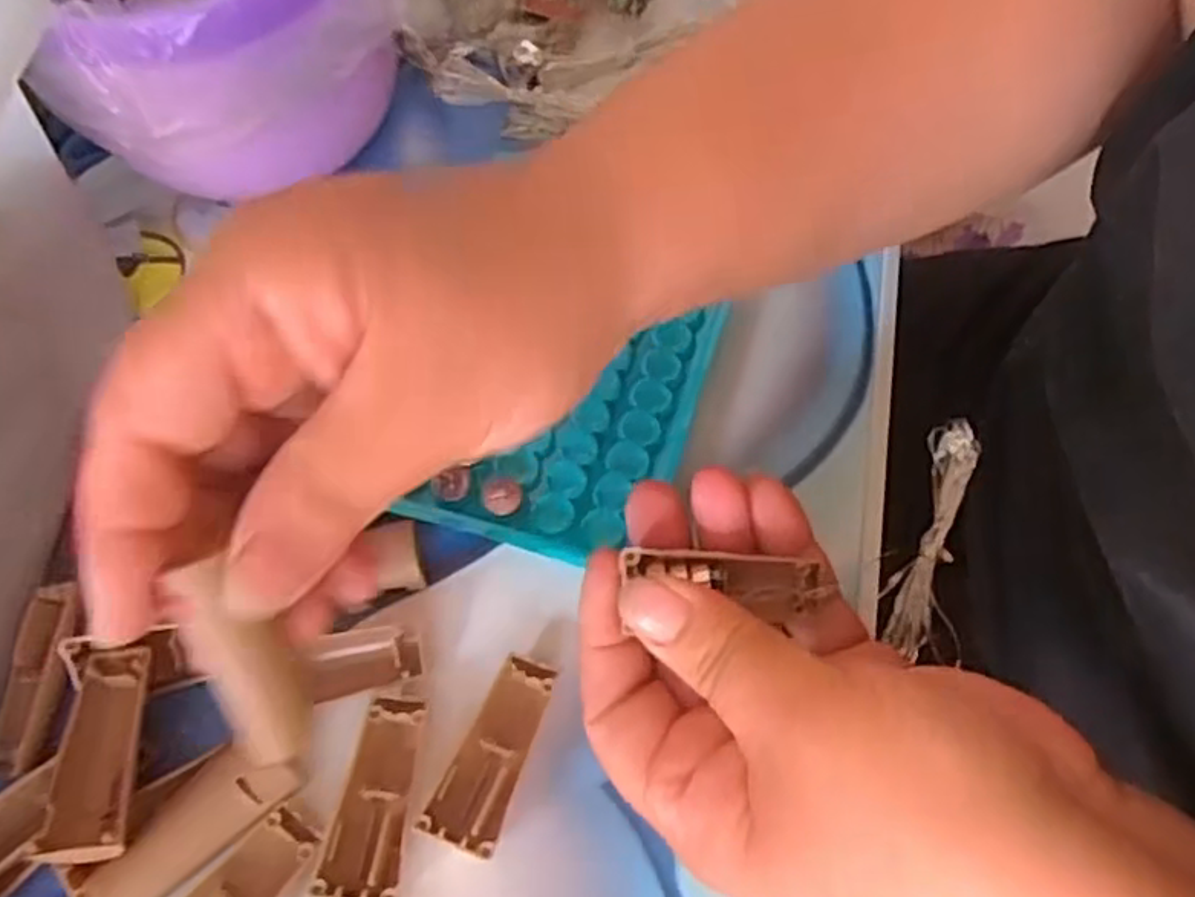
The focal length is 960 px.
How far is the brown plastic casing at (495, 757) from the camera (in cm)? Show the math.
Edge pixels: (533, 660), (451, 845)
Real span ≈ 5.3 cm
Apparent span = sqrt((533 - 451)^2 + (845 - 660)^2) = 202 px
Distance from the camera = focal length * real span / apparent span = 960 * 5.3 / 202 = 25.2 cm
